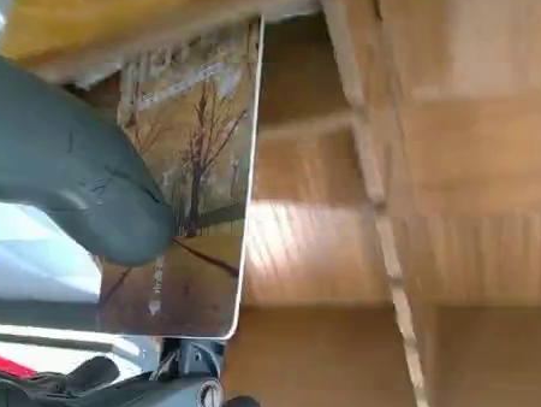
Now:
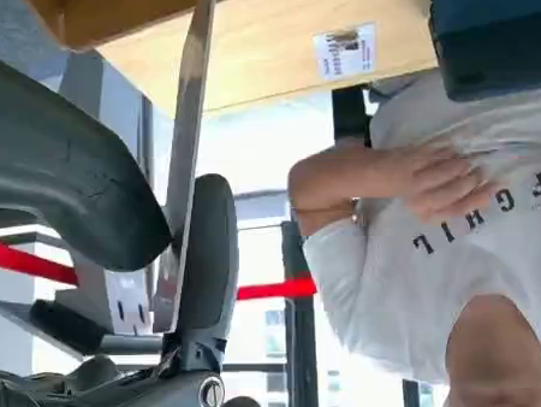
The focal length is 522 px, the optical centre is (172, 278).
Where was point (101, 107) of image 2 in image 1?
hidden
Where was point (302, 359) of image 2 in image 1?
out of view
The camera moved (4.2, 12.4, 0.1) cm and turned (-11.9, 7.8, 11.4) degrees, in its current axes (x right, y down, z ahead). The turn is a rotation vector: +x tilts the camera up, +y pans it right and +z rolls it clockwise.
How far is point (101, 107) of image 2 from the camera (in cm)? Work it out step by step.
In image 1: hidden, so can't triangulate
Depth ~ 131.2 cm
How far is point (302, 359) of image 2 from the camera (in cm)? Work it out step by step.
In image 1: out of view, so can't triangulate
Depth ~ 319.1 cm
